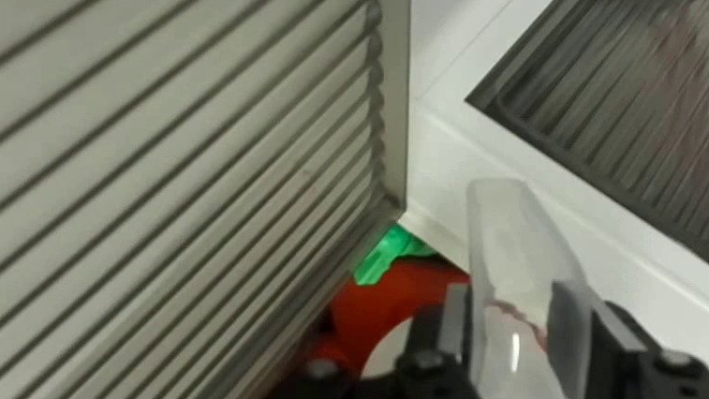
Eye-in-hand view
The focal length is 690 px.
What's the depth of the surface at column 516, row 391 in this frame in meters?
0.166 m.
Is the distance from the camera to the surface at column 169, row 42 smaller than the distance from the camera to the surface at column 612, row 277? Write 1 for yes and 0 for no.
1
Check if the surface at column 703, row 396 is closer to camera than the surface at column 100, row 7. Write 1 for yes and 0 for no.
1
